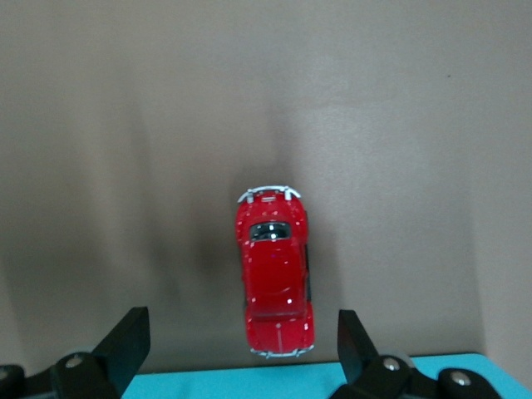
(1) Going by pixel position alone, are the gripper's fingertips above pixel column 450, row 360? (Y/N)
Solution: Y
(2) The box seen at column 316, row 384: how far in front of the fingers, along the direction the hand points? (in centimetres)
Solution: 3.5 centimetres
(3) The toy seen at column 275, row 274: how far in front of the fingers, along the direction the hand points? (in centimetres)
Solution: 2.7 centimetres
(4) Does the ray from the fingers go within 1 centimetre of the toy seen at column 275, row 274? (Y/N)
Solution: N
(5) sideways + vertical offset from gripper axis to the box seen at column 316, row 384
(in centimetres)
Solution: right: 4.2 centimetres, down: 6.4 centimetres
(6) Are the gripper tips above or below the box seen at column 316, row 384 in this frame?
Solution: above
